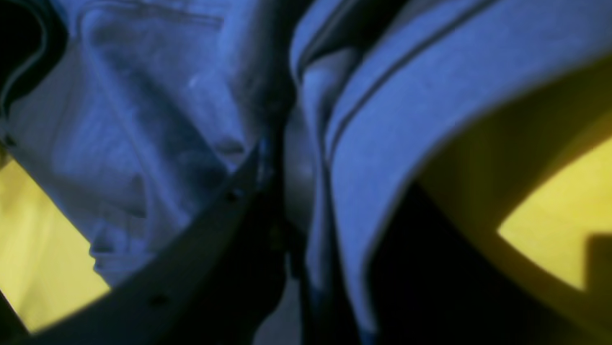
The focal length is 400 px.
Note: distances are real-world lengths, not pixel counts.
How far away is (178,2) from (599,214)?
14.0 cm

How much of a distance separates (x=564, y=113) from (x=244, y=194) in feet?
0.232

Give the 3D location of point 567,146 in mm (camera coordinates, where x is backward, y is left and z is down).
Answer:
(-82, -56, -5)

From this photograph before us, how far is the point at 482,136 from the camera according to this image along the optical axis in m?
0.090

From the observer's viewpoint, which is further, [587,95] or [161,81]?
[161,81]

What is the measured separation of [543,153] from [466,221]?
0.022 meters

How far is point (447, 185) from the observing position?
0.094m

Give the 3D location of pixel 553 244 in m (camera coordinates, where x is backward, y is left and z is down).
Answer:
(-0.083, -0.052, 0.015)

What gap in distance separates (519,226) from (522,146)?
0.058ft

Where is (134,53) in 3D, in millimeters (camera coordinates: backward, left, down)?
(-149, 64, -45)

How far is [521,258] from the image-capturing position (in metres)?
0.086

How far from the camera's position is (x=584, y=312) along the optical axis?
0.262 ft

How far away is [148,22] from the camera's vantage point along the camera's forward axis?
5.70 inches

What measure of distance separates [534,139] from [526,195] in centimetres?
1.2

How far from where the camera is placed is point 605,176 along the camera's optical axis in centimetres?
7.8

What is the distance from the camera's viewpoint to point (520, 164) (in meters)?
0.086

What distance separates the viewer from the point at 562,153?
0.082 metres

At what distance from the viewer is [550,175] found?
8.3 centimetres
